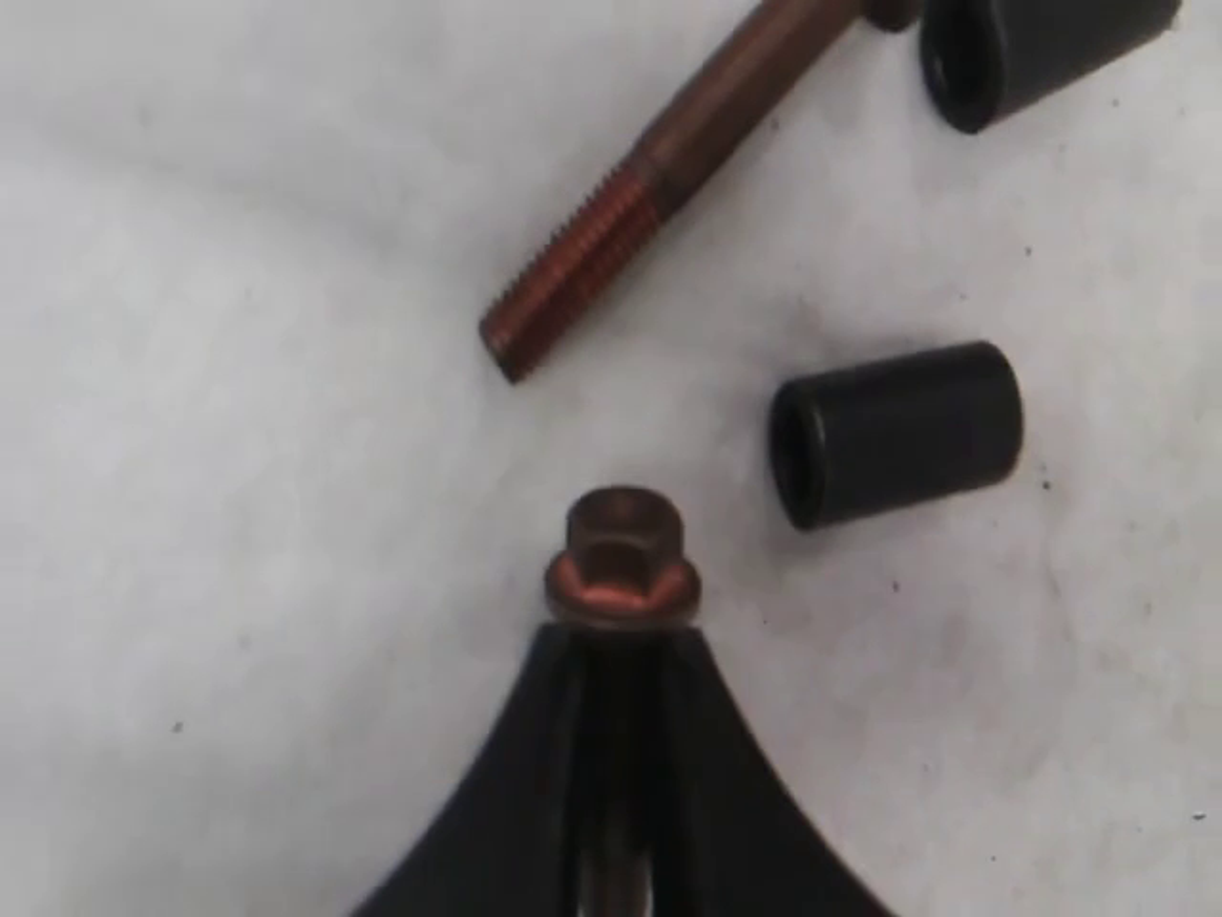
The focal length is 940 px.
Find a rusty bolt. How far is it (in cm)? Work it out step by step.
Location: (621, 577)
Edges: (623, 488), (623, 629)
Apparent size = 629 - 488 = 141 px
Physical size ≈ 1.6 cm
Depth = focal length · physical size / apparent size = 940 · 1.6 / 141 = 10.7 cm
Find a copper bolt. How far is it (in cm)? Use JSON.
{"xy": [749, 75], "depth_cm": 11.1}
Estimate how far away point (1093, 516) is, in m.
0.15
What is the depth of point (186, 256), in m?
0.11
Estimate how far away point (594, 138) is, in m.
0.12
